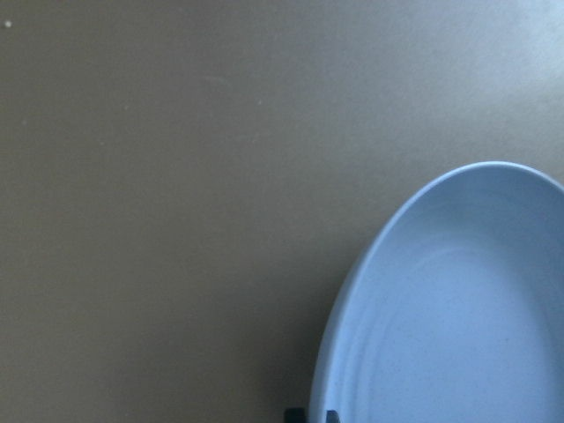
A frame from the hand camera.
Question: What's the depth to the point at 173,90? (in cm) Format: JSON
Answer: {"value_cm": 17.9}

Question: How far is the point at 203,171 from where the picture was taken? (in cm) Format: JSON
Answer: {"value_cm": 18.0}

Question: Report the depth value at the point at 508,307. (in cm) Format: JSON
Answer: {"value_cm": 21.9}

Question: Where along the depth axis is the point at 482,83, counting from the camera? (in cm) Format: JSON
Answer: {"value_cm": 23.8}

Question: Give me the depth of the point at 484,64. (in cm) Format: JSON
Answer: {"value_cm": 24.0}

